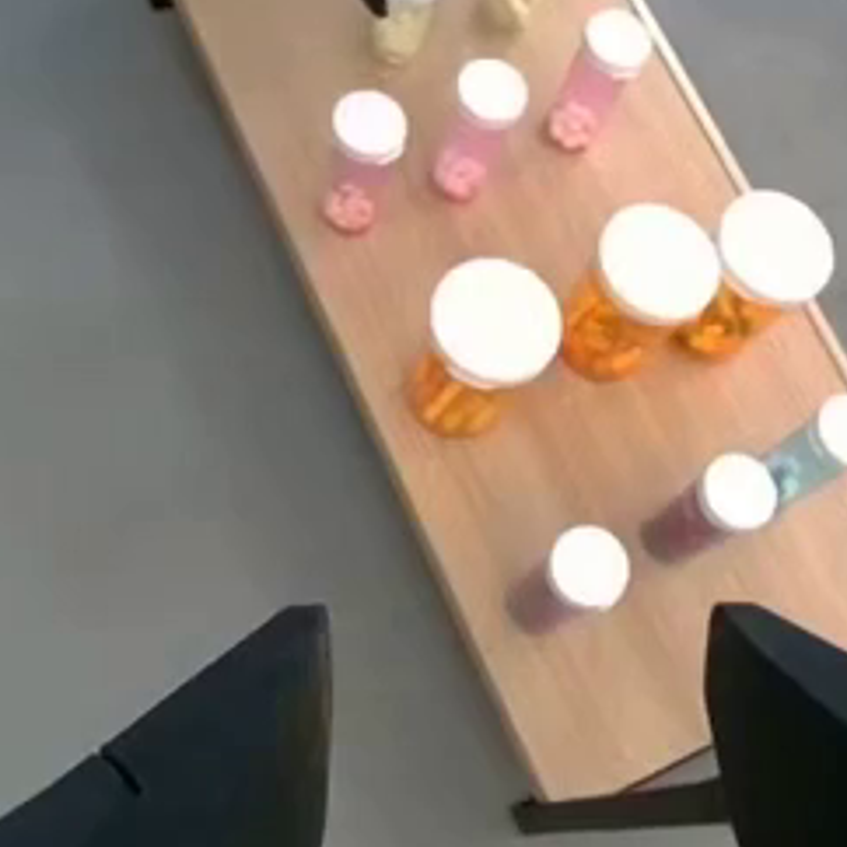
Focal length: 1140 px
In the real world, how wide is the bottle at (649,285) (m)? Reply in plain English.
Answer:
A gripper closing on the bottle at (649,285) needs an opening of about 0.037m.
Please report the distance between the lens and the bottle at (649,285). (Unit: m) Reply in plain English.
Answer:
The bottle at (649,285) lies at roughly 0.391m from the camera.
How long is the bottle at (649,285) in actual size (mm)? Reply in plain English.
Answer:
The true length of the bottle at (649,285), not its pixel size, is 71mm.
